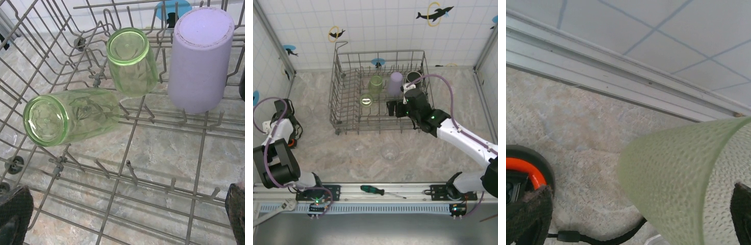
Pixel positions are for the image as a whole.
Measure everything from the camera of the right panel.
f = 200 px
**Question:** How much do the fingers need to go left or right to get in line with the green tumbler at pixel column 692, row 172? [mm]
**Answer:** Right: 20 millimeters

